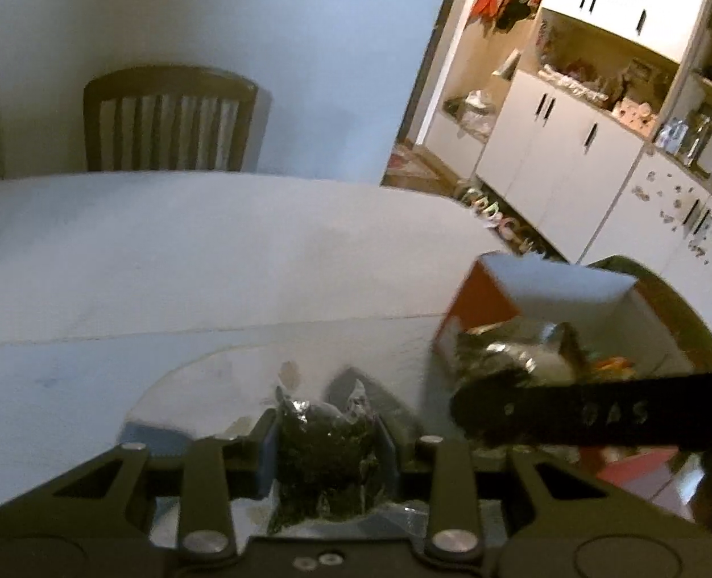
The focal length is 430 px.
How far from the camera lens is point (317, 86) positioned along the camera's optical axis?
116.9 centimetres

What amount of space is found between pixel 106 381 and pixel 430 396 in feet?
0.884

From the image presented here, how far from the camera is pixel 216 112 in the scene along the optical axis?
1.010 metres

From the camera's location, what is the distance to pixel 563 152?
2.018 metres

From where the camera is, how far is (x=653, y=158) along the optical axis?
1.556 meters

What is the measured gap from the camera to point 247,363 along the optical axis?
331 millimetres

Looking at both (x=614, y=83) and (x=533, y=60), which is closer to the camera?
(x=614, y=83)

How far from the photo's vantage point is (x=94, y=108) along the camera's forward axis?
0.815 meters

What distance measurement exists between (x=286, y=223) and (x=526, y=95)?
2277 millimetres

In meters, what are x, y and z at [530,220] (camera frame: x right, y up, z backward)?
(1.002, 0.407, -2.282)

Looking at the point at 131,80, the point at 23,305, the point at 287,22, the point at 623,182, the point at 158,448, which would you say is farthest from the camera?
the point at 623,182

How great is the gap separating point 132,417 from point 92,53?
1.047 metres

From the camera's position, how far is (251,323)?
1.202 feet

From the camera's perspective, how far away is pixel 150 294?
1.168ft

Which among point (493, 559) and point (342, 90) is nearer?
point (493, 559)

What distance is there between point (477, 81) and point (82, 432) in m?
3.124

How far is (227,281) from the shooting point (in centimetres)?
39.9

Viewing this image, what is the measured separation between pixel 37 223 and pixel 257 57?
87.4 cm

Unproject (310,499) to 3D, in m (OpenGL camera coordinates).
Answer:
(-0.014, -0.068, -0.126)

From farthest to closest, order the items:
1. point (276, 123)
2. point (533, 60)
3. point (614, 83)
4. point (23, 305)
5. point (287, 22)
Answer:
point (533, 60)
point (614, 83)
point (276, 123)
point (287, 22)
point (23, 305)

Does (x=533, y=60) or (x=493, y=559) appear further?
(x=533, y=60)

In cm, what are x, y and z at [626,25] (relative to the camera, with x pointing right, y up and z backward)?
(137.4, 135.7, -149.6)

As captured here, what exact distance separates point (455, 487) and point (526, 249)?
8.015ft
